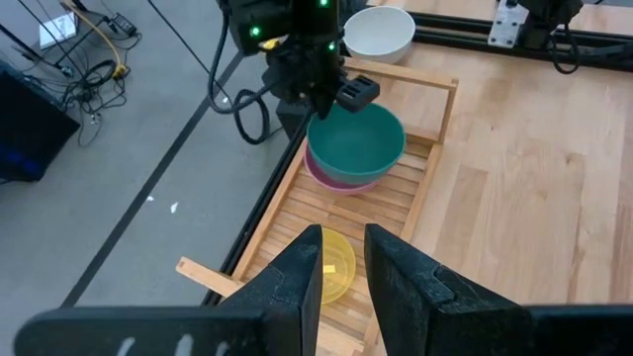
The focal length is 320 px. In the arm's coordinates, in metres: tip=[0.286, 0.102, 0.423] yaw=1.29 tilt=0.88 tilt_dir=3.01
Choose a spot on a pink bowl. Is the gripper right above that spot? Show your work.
Pink bowl: at (320, 176)
Going straight down, the gripper lands at: (378, 333)
Gap right in the picture ≈ -0.070 m
Gap up in the picture ≈ 0.234 m
Picture right, in the arm's axes = (cos(yaw), sin(yaw)) = (cos(1.29), sin(1.29)) = (0.277, 0.961)
Picture up, in the arm's axes = (-sin(yaw), cos(yaw)) = (-0.961, 0.277)
Move = gap right × picture right + gap up × picture up = -0.070 × (0.277, 0.961) + 0.234 × (-0.961, 0.277) = (-0.244, -0.002) m
Target = tip + move = (0.286, 0.102) + (-0.244, -0.002) = (0.042, 0.100) m
Distance to move = √((-0.244)² + (-0.002)²) = 0.244 m
Lined up (within 0.02 m)? 0.244 ≥ 0.02, so no
